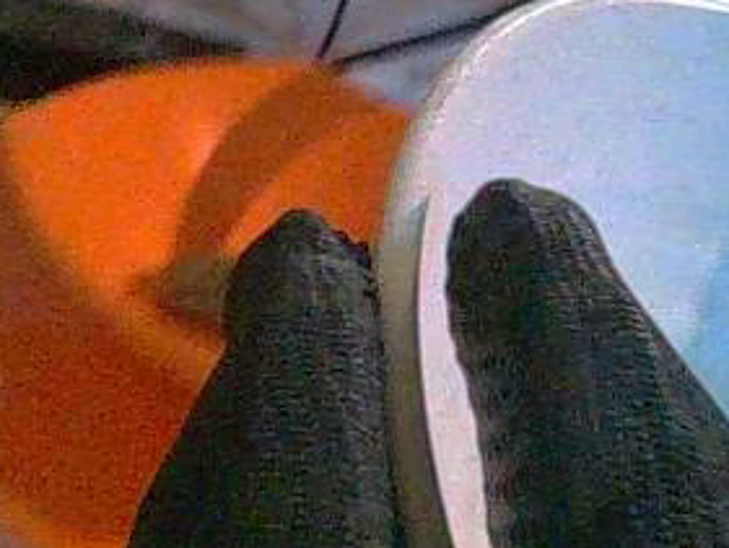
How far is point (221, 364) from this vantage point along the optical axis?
80mm

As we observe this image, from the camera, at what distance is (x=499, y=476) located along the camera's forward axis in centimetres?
7.4

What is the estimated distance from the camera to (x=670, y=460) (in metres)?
0.066

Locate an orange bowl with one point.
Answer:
(115, 261)

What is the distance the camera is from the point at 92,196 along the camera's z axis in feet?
0.957

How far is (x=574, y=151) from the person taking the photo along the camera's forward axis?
0.152m

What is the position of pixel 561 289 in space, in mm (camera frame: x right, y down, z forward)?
(15, 1, 80)

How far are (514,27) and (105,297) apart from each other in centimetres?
14.2

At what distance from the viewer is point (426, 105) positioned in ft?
0.361

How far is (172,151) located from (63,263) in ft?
0.337

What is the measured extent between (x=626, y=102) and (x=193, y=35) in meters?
0.311

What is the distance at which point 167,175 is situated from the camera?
33.7 centimetres

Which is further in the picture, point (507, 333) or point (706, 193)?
point (706, 193)

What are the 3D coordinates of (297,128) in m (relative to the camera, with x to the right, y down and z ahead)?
(-0.025, -0.052, 0.374)

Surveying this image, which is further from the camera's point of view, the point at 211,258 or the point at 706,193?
the point at 211,258

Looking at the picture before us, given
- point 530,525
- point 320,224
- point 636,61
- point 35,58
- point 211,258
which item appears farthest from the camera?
point 35,58

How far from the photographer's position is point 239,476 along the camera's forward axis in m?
0.067

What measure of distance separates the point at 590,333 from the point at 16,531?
0.194 meters
